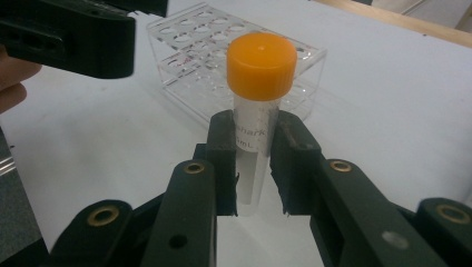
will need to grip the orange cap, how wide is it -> Roughly 1.7cm.
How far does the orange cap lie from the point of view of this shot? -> 6.1cm from the camera.
